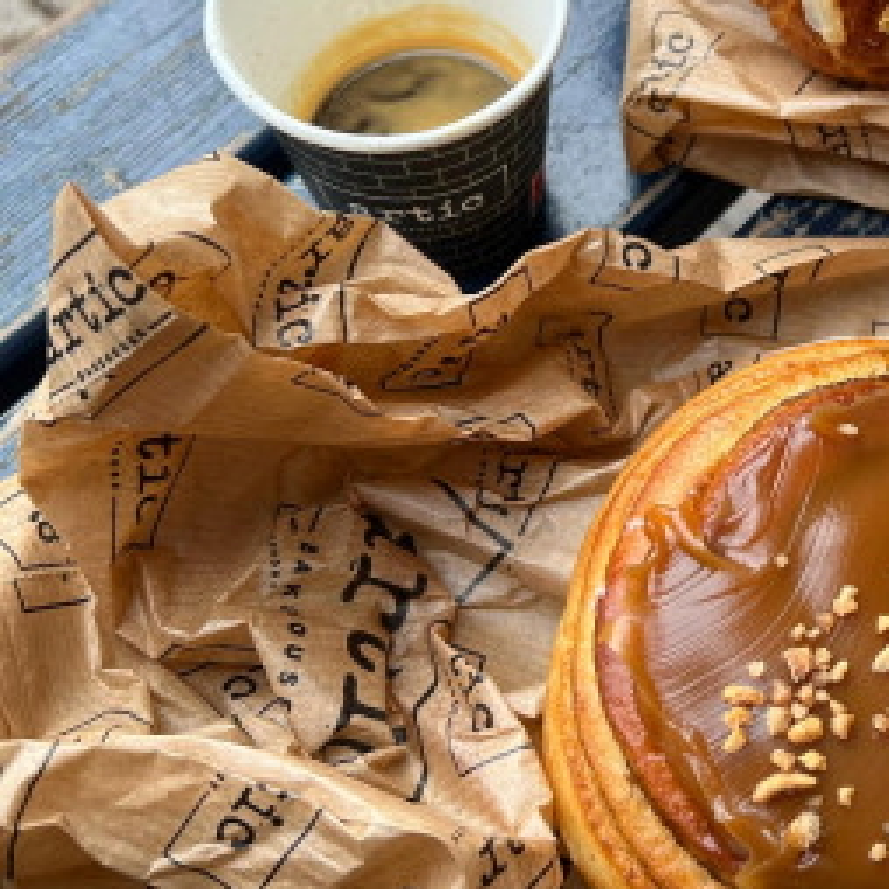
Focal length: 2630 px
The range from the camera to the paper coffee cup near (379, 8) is 492mm.
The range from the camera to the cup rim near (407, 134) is 465mm.
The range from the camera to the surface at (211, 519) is 450mm.
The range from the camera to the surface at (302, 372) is 434mm.
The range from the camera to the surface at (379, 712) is 442mm.
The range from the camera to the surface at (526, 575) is 467mm.
